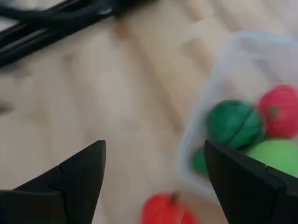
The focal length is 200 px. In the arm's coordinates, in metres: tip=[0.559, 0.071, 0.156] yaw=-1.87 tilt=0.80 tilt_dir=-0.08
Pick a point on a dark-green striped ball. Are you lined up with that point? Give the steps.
Dark-green striped ball: pixel (234, 124)
Going straight down, the gripper lands at: (175, 178)
Gap right in the image ≈ 0.066 m
Gap up in the image ≈ 0.044 m
Image right, in the arm's axes = (cos(yaw), sin(yaw)) = (cos(-1.87), sin(-1.87)) = (-0.295, -0.956)
Image up, in the arm's axes = (-sin(yaw), cos(yaw)) = (0.956, -0.295)
Move = gap right * image right + gap up * image up = 0.066 * (-0.295, -0.956) + 0.044 * (0.956, -0.295) = (0.023, -0.076) m
New position = tip + move = (0.559, 0.071) + (0.023, -0.076) = (0.582, -0.005) m
Length of the move = sqrt(0.023^2 + (-0.076)^2) = 0.079 m
Lined up (within 0.02 m)? 0.079 >= 0.02, so no
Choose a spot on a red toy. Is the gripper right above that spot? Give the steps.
Red toy: pixel (283, 111)
Going straight down, the gripper lands at: (175, 178)
Gap right in the image ≈ 0.123 m
Gap up in the image ≈ 0.061 m
Image right, in the arm's axes = (cos(yaw), sin(yaw)) = (cos(-1.87), sin(-1.87)) = (-0.295, -0.956)
Image up, in the arm's axes = (-sin(yaw), cos(yaw)) = (0.956, -0.295)
Move = gap right * image right + gap up * image up = 0.123 * (-0.295, -0.956) + 0.061 * (0.956, -0.295) = (0.022, -0.136) m
New position = tip + move = (0.559, 0.071) + (0.022, -0.136) = (0.581, -0.065) m
Length of the move = sqrt(0.022^2 + (-0.136)^2) = 0.138 m
Lined up (within 0.02 m)? 0.138 >= 0.02, so no
